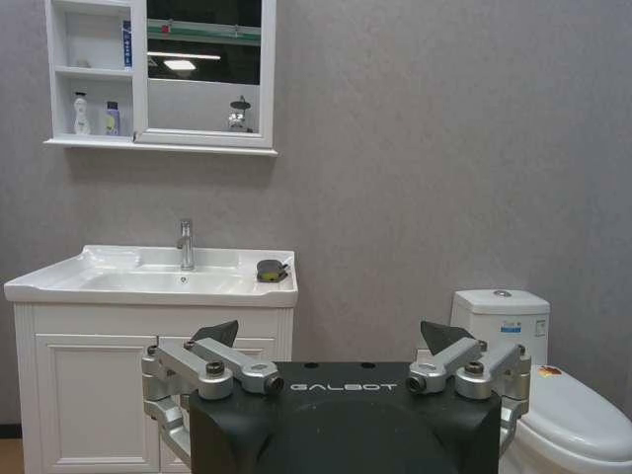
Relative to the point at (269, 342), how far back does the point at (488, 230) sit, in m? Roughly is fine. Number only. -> 0.5
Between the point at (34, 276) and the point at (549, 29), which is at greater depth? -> point at (549, 29)
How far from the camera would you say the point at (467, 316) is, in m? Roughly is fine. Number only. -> 1.5
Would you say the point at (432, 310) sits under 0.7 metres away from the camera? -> No
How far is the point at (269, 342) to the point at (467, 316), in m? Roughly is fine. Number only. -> 0.8
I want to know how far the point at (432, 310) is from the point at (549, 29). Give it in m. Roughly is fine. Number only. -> 1.2
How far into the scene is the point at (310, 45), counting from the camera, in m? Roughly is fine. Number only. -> 1.4
